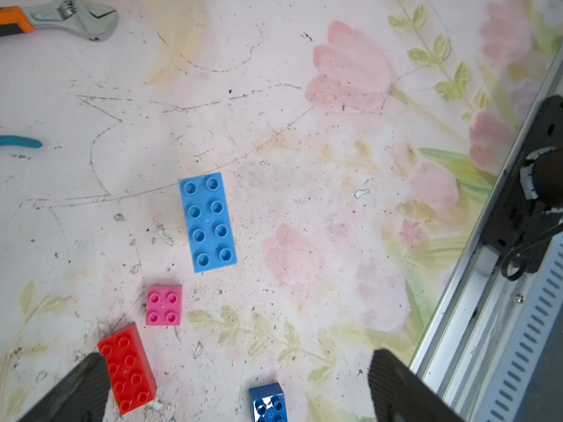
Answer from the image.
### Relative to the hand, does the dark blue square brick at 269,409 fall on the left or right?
Right.

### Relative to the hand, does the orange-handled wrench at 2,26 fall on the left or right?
Left.

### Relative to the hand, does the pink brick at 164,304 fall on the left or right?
Left.

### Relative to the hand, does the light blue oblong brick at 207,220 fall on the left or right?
Left.

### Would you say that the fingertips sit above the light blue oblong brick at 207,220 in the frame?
No.

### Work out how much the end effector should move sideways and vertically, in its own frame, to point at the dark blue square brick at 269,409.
Right 2.8 centimetres and down 20.7 centimetres.

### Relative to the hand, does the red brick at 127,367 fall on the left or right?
Left.

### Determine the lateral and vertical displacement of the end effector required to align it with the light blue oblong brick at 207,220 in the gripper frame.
Left 2.2 centimetres and down 2.3 centimetres.

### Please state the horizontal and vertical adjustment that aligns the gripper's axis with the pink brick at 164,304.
Left 7.0 centimetres and down 12.1 centimetres.

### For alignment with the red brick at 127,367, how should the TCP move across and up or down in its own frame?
Left 10.1 centimetres and down 16.3 centimetres.

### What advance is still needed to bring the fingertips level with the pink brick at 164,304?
Roughly 14.6 centimetres.

